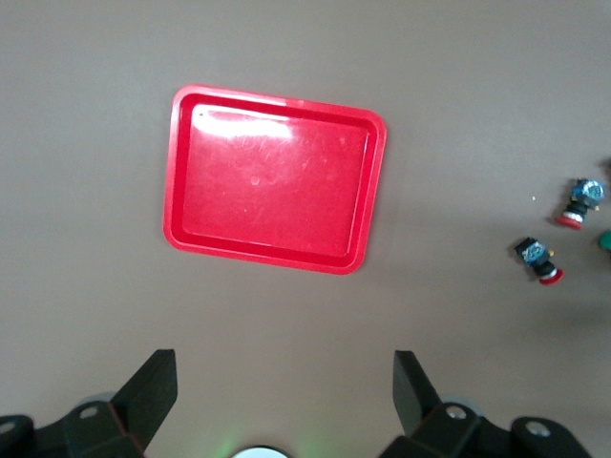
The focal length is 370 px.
the empty red plastic tray at (275, 180) camera distance (meters): 0.61
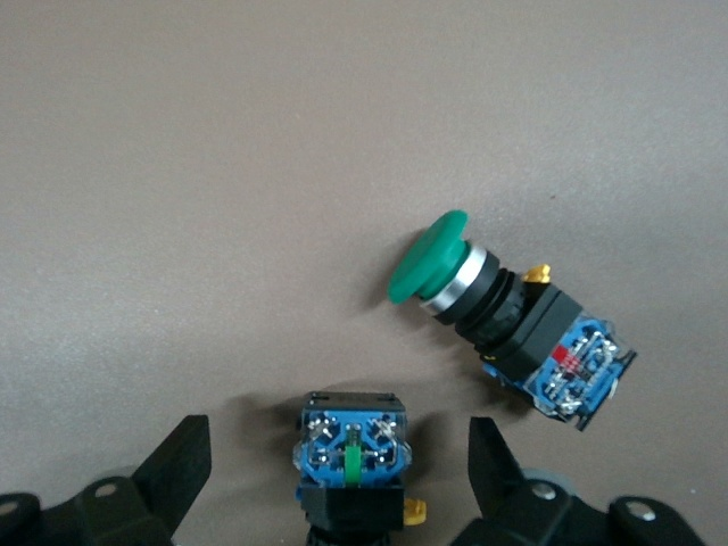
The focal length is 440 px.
the green switch at (501, 313) camera distance (meters): 0.14
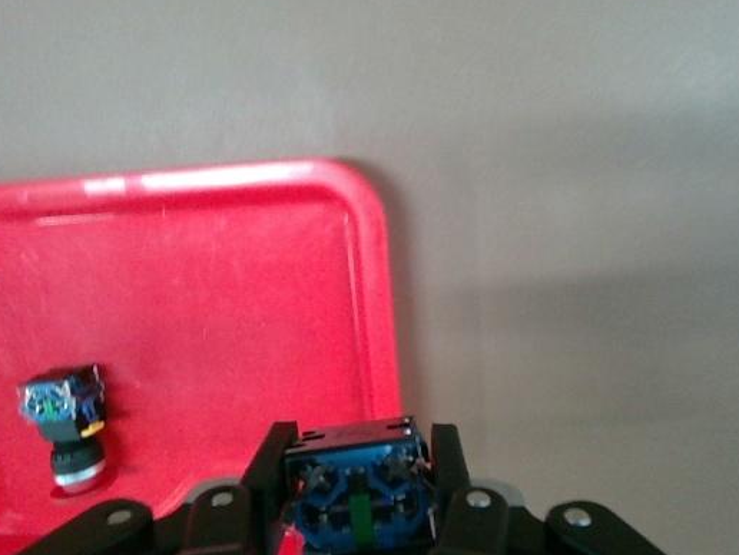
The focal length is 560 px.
the spot at (214, 25) camera distance (meters): 0.30
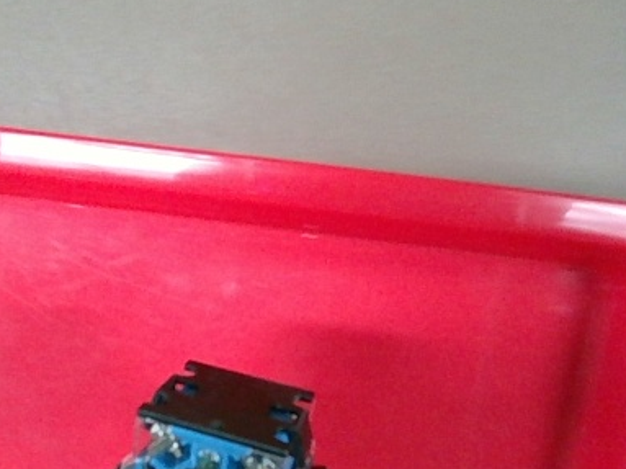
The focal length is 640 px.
the spot at (536, 376) camera distance (meters): 0.24
